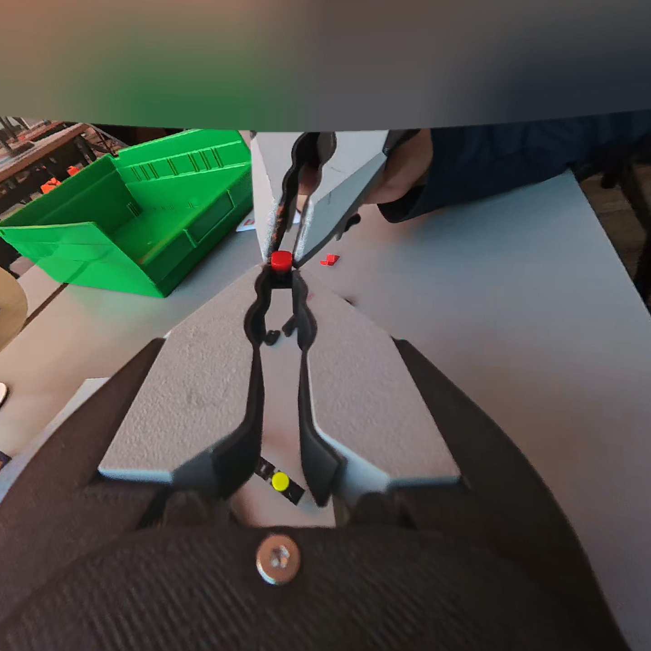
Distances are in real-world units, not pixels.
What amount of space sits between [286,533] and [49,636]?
30mm

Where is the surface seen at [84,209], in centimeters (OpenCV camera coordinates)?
(-37.1, -17.8, 50.8)

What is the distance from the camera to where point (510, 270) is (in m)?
0.255

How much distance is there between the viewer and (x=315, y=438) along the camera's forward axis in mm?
73

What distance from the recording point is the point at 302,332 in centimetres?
11.1

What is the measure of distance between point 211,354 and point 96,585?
0.049 meters

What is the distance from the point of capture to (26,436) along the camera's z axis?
0.903 feet

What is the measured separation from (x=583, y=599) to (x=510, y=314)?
0.194m

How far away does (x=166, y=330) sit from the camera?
0.322 meters

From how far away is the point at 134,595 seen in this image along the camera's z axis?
1.80 inches

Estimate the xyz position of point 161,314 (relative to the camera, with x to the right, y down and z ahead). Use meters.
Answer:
(-0.164, -0.012, 0.344)

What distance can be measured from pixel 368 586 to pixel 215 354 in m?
0.056

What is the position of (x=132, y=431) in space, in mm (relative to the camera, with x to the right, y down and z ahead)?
(-38, 21, 69)

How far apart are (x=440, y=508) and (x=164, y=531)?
0.043 meters

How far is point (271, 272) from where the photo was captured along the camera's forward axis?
13.7cm

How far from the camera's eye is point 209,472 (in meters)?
0.066

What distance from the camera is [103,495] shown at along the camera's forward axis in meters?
0.059

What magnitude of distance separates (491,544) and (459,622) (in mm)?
15
